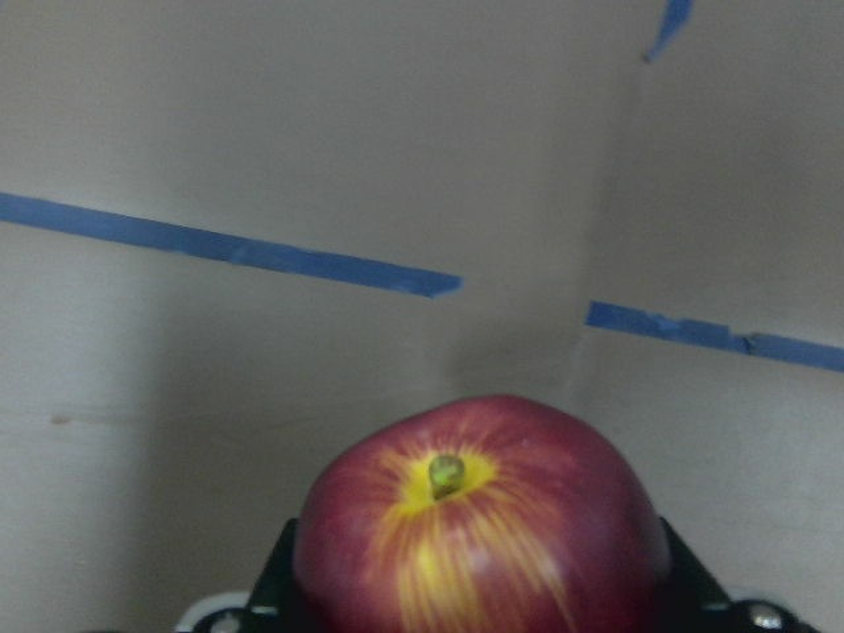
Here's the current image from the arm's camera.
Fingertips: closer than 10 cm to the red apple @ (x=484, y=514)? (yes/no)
yes
